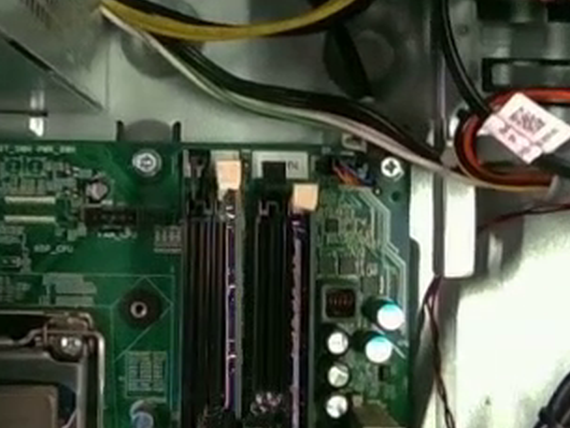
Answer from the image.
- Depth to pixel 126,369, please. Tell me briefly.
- About 22.0 cm from the camera.
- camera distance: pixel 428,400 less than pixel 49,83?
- no
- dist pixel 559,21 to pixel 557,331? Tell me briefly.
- Estimated: 9.8 cm.
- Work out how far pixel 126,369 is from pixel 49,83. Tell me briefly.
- Around 10.1 cm, point to point.
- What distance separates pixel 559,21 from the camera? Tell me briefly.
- 23.6 cm from the camera.
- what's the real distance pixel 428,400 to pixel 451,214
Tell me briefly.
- ~5.9 cm
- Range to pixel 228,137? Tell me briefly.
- About 22.8 cm.
